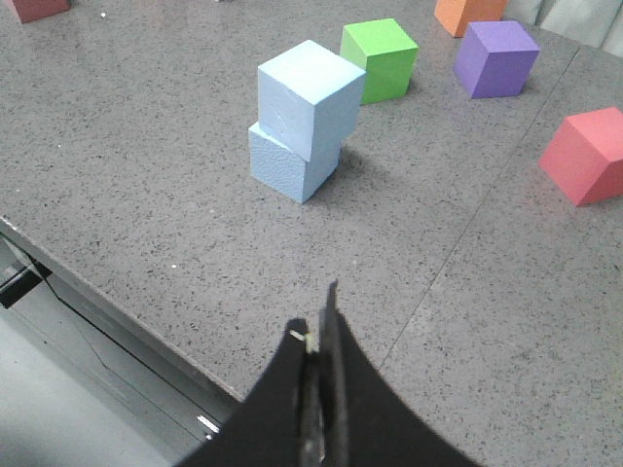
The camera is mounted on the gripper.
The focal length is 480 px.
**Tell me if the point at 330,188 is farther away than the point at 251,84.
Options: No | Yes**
No

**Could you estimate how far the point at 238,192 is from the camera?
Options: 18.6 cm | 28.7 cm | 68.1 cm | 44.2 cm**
44.2 cm

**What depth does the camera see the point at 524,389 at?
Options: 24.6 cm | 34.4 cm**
34.4 cm

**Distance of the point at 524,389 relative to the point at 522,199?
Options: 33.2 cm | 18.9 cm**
18.9 cm

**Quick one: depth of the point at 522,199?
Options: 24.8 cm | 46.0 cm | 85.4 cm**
46.0 cm

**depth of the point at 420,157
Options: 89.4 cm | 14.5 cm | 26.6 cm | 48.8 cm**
48.8 cm

